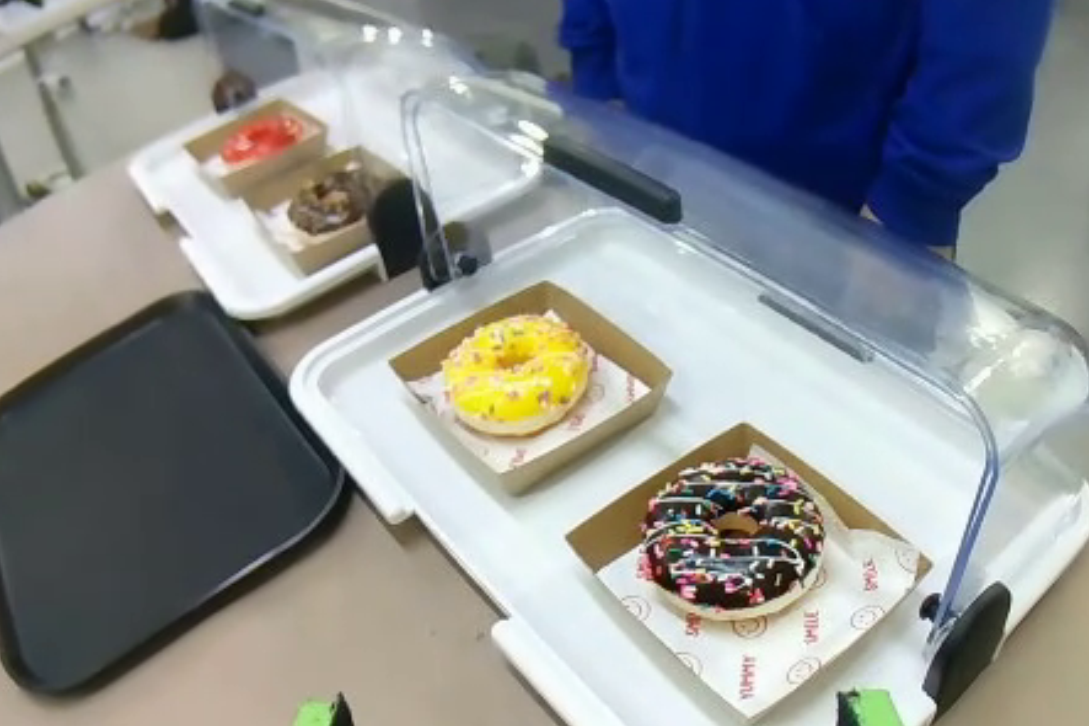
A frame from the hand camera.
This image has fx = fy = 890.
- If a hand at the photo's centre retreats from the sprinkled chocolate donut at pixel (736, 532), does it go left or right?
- Left
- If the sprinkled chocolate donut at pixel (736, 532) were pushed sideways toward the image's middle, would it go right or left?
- Left
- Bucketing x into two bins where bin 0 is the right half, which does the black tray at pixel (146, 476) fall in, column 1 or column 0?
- Column 1
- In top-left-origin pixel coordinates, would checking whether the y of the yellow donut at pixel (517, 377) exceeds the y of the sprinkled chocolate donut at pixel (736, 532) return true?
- No
